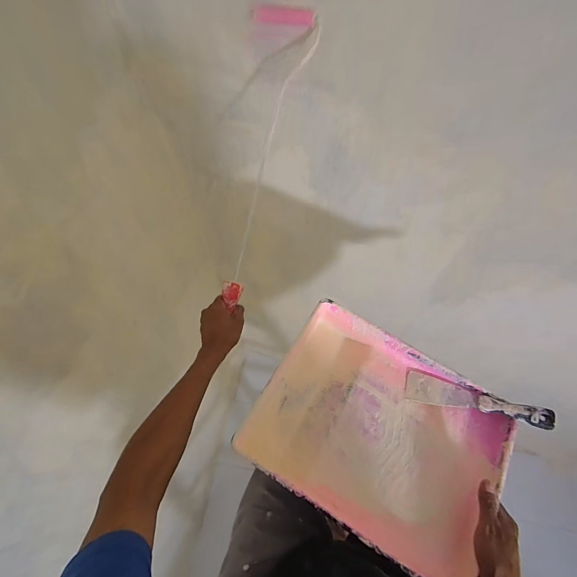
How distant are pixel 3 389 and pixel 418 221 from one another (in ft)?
3.022

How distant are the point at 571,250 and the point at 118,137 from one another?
3.383 feet

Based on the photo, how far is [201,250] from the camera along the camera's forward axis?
1.201 meters

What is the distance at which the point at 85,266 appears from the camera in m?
0.681

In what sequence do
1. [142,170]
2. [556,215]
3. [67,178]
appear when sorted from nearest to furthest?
1. [67,178]
2. [556,215]
3. [142,170]

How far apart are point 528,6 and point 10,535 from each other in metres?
1.212

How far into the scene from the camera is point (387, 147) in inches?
26.95

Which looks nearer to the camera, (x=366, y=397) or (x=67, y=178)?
(x=366, y=397)

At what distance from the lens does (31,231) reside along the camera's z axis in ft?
1.753

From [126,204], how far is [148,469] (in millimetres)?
635

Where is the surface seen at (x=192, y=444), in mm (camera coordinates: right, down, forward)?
(-504, 828, 1620)

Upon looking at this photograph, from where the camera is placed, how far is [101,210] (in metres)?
0.700

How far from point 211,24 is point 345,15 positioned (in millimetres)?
251

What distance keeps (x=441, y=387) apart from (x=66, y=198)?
0.748m

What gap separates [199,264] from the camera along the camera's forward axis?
1227 mm

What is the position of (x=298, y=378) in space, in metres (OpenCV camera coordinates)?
(0.018, 0.158, 0.539)

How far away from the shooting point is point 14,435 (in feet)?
1.824

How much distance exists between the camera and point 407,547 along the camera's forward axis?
1.298ft

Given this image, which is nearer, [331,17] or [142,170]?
[331,17]

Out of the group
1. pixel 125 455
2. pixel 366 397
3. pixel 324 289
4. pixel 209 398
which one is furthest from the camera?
pixel 209 398

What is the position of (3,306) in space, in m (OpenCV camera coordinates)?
(-0.449, 0.030, 0.502)

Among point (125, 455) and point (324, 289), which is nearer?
point (125, 455)

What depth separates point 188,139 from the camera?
0.850 meters
